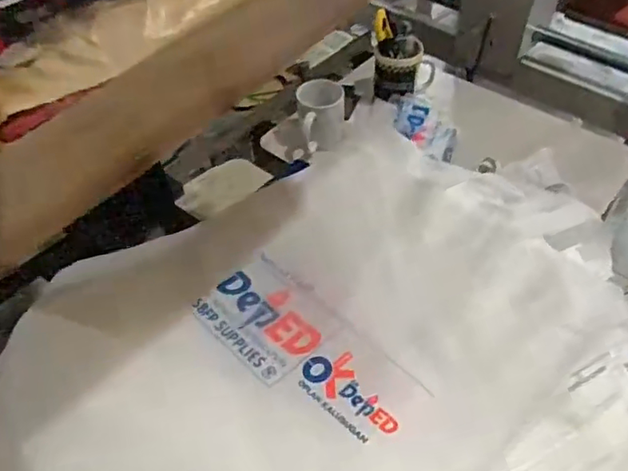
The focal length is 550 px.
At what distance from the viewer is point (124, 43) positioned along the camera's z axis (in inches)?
7.83

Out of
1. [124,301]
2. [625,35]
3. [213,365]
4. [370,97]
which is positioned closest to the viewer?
[213,365]

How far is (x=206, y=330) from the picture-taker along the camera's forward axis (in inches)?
19.53

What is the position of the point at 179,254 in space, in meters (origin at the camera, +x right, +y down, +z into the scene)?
(-0.137, 0.019, 0.563)

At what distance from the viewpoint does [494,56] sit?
1205 mm

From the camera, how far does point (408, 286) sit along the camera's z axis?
0.500 meters

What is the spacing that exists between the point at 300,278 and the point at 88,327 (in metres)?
0.195

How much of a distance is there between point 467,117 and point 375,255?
2.306ft

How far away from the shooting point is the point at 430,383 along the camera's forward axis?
44.6 centimetres

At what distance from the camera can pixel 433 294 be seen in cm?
49.4

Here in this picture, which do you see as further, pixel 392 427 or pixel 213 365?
pixel 213 365

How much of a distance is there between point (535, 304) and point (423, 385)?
121 mm

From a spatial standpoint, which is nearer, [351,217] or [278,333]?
[278,333]

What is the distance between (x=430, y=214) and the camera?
1.841 feet

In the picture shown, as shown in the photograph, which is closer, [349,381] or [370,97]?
[349,381]

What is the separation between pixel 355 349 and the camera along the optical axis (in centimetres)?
46.4

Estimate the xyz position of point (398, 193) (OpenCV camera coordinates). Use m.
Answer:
(0.089, -0.044, 0.584)

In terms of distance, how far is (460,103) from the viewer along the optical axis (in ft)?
3.679

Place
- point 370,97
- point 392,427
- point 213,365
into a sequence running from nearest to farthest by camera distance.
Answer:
point 392,427
point 213,365
point 370,97

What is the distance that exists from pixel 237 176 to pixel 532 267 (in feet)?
1.792

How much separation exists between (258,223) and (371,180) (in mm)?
130

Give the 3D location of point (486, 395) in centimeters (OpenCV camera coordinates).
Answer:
(13.7, 12.7, 43.8)

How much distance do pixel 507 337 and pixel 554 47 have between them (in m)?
0.931
